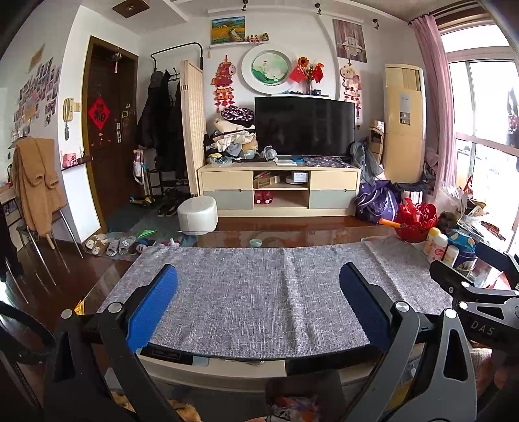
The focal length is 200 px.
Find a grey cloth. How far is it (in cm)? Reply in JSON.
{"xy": [276, 302], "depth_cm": 44.2}
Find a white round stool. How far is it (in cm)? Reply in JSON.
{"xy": [197, 213], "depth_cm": 137.6}
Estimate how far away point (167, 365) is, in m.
0.376
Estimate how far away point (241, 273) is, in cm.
54.6
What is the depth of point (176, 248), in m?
0.666
